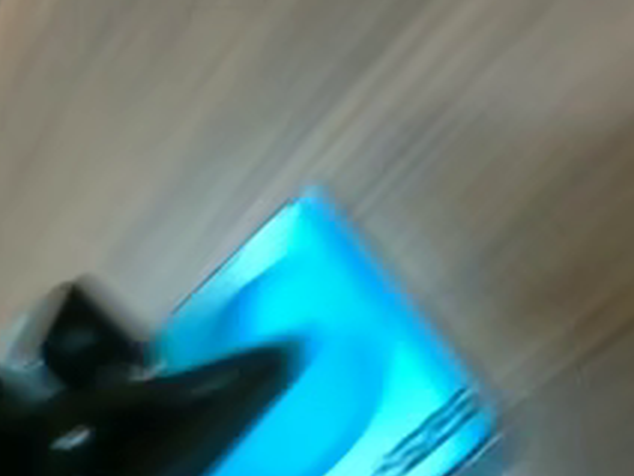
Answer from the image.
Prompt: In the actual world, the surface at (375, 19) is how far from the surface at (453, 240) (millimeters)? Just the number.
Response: 106

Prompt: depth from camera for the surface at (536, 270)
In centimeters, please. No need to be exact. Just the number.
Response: 40

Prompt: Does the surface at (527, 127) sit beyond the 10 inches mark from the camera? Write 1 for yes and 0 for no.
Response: 1

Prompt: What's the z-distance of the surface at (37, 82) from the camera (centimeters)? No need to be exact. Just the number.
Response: 59

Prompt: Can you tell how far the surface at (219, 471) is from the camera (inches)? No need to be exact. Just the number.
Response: 9

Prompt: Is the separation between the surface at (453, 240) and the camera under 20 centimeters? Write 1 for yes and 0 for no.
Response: 0

